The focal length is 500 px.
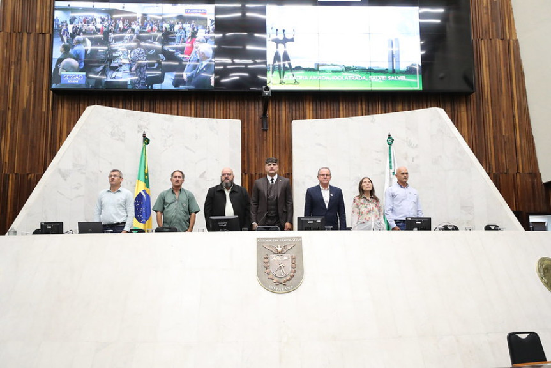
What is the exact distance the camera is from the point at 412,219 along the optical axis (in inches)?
200

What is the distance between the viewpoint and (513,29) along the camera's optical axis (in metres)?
9.68

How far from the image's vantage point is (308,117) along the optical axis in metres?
9.38

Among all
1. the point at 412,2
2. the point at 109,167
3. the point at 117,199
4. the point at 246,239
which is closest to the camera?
the point at 246,239

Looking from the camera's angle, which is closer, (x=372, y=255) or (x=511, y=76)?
(x=372, y=255)

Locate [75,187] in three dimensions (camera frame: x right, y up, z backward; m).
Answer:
(-2.98, -0.05, -7.50)

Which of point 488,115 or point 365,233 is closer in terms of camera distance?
point 365,233

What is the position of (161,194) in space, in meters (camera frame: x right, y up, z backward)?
(-1.31, -0.12, -5.77)

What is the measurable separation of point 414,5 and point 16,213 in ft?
26.4

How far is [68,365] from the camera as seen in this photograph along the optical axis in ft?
12.7

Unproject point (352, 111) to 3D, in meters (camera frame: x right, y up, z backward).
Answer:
(1.45, 1.36, -9.46)

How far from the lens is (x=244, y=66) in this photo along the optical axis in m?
9.09

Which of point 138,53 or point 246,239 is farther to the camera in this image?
point 138,53

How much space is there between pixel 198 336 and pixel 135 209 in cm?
350

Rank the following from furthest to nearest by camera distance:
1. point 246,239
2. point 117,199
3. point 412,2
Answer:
point 412,2
point 117,199
point 246,239

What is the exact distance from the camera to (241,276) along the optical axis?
4.40m

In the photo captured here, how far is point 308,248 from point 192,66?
18.0ft

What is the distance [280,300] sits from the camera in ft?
14.0

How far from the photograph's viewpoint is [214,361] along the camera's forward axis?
3.92 m

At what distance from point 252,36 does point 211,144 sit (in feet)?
7.20

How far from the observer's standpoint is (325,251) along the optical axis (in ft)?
15.1

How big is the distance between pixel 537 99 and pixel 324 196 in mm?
5867

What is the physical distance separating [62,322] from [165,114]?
503 cm
